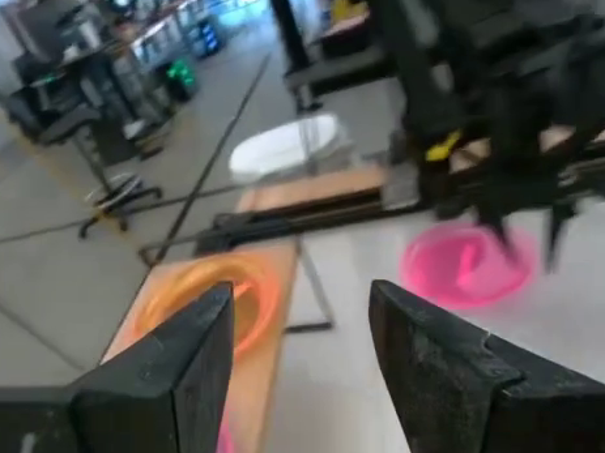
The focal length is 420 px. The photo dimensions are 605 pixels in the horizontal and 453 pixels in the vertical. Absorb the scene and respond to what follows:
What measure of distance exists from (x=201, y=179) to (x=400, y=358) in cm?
296.7

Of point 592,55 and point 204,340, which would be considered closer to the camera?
point 204,340

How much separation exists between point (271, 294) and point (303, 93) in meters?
0.726

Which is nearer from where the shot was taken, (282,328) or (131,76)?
(282,328)

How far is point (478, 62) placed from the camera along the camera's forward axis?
1.384 ft

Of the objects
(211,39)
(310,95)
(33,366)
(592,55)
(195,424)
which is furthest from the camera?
(211,39)

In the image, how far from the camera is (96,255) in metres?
2.579

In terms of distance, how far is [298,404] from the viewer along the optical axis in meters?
0.493

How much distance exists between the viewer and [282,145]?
1529 millimetres

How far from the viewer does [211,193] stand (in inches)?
109.23

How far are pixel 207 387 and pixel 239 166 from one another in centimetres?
146.1

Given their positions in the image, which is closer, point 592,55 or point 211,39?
point 592,55

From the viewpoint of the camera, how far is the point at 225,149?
10.615ft

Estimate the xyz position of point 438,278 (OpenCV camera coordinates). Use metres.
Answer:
(0.176, 0.069, 0.571)

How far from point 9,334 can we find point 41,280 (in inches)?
18.16

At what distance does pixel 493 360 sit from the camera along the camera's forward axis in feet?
0.221

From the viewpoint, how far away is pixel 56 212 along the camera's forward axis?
331.1 centimetres

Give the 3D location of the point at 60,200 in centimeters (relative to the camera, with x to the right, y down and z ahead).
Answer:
(-209.9, -22.8, 347.7)

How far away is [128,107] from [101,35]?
0.689 m

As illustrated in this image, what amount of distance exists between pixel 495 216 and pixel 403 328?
1.420 ft

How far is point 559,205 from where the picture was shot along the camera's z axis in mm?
444

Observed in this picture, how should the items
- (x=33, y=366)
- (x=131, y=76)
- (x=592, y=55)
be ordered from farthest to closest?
(x=131, y=76), (x=33, y=366), (x=592, y=55)

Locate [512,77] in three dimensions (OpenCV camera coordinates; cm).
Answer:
(19.2, -13.7, 40.6)
